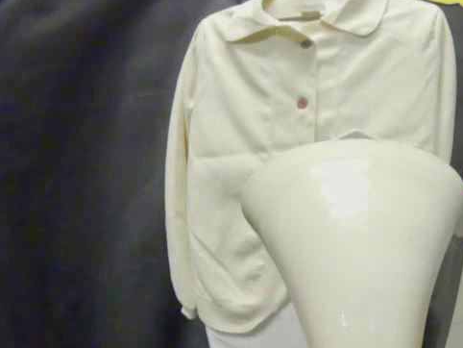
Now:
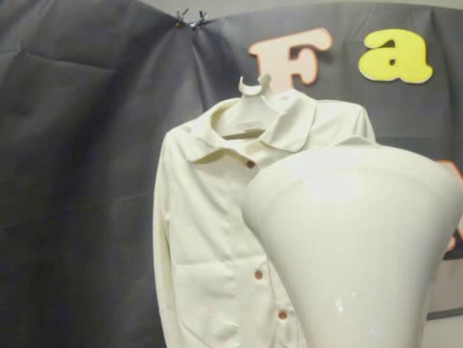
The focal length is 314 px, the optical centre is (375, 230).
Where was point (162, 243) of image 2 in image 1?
[180, 138]
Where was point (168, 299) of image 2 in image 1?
[177, 206]
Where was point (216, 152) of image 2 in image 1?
[265, 30]
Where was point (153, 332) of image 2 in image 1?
[155, 250]
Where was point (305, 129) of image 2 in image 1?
[377, 16]
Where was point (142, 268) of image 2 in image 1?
[150, 178]
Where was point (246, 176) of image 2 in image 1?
[297, 58]
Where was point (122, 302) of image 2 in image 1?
[122, 217]
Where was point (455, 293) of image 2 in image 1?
out of view
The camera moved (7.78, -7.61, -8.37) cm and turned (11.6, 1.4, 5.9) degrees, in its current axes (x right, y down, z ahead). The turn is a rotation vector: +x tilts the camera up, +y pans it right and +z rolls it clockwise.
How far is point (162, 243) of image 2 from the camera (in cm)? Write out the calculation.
Same point in image 1: (180, 138)
Lens distortion: too large to triangulate
Depth by eye: about 48.5 cm
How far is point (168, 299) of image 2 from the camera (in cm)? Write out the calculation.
Same point in image 1: (177, 206)
Lens distortion: too large to triangulate
Depth by eye: about 48.6 cm
